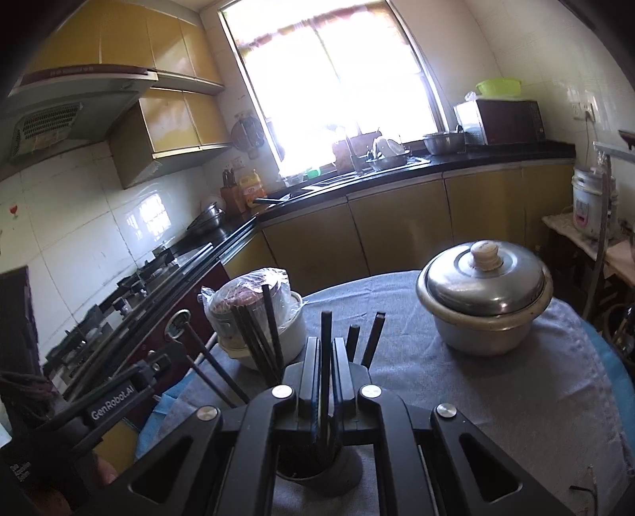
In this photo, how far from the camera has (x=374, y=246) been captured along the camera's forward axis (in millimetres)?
1072

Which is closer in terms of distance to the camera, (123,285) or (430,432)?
(430,432)

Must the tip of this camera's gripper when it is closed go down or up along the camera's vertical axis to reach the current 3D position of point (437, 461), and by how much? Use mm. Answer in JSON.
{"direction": "down", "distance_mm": 20}

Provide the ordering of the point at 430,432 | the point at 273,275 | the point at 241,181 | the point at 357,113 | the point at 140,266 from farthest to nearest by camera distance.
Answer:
the point at 241,181
the point at 357,113
the point at 140,266
the point at 273,275
the point at 430,432

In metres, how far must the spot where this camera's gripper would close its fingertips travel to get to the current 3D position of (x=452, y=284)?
0.245

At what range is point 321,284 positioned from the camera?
1216 mm

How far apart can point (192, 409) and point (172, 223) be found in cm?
120.3

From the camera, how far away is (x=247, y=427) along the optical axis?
0.200ft

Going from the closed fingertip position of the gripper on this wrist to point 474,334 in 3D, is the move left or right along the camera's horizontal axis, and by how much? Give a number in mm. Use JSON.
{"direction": "right", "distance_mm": 198}

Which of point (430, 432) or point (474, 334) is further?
point (474, 334)

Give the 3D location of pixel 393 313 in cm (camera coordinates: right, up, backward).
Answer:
(14.2, -6.8, -46.7)

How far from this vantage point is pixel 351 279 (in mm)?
1176

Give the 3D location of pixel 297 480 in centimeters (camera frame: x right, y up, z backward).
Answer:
(-2.1, -17.7, -15.9)

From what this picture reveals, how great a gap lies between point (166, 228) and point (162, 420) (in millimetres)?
1148

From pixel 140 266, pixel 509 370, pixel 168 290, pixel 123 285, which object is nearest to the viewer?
pixel 509 370

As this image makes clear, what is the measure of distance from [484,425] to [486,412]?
0.065 ft

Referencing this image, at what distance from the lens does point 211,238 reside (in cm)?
112.6

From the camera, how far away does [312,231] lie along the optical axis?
1.089 m

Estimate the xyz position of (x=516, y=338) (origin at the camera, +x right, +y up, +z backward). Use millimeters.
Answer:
(275, -84, -254)

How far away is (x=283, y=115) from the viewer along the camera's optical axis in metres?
1.361

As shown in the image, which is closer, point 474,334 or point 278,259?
point 474,334

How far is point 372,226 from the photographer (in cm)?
102.8

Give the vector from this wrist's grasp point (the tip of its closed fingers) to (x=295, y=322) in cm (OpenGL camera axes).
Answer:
(-4.6, -3.9, -29.0)

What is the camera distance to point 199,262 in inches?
27.82

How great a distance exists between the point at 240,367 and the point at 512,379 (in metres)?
0.499

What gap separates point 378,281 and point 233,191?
4.220 feet

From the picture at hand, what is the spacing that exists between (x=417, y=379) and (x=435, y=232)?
0.833 meters
